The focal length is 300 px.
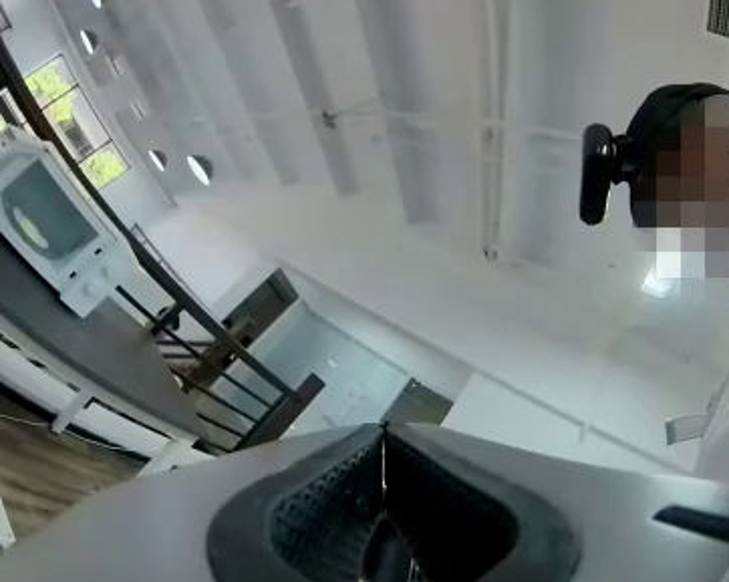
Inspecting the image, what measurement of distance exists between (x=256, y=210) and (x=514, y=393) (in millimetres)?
5285

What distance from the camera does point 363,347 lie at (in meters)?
5.593

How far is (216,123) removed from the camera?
17.982 feet

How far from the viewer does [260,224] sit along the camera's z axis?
17.489 ft

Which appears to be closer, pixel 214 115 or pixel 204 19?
pixel 204 19

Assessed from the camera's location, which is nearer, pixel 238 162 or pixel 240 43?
pixel 240 43

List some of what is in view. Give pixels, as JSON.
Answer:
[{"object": "white microwave", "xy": [25, 218]}]

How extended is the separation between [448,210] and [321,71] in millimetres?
2509

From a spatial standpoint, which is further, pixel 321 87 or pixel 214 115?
pixel 214 115

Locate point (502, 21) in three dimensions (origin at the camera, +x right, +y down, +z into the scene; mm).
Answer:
(969, -1940, 1611)

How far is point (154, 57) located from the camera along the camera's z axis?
4569 mm

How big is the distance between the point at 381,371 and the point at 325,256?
226.8 cm

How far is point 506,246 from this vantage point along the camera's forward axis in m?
3.151

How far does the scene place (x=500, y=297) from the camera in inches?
123.98

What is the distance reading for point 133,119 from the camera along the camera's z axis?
18.948 ft

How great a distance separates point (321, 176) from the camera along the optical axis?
16.419 feet

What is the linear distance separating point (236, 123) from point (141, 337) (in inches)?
210.11

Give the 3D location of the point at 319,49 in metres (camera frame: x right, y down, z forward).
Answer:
(-0.613, -3.045, 3.220)
